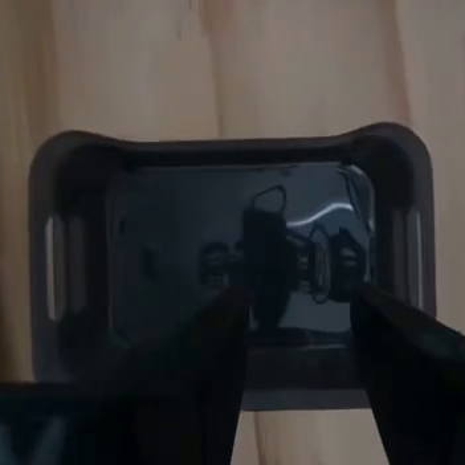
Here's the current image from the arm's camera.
Which side of the fingers is the dark grey basket at (227, 249) on, and how far over, in mm? Positive means right. -> -41
what is distance of the dark grey basket at (227, 249) to the camera
Measure in mm. -> 313
